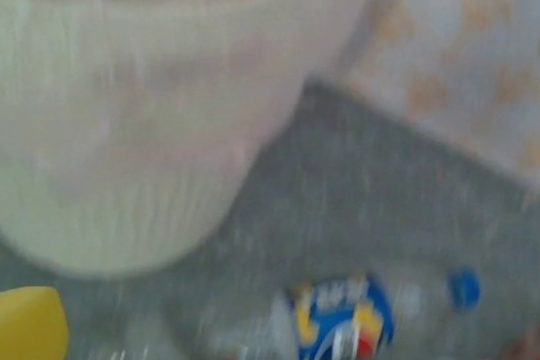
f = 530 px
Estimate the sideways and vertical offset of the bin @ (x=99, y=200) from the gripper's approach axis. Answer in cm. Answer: It's 12.3 cm left and 9.2 cm down.
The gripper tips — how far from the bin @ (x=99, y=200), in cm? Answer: 22.6 cm, roughly.
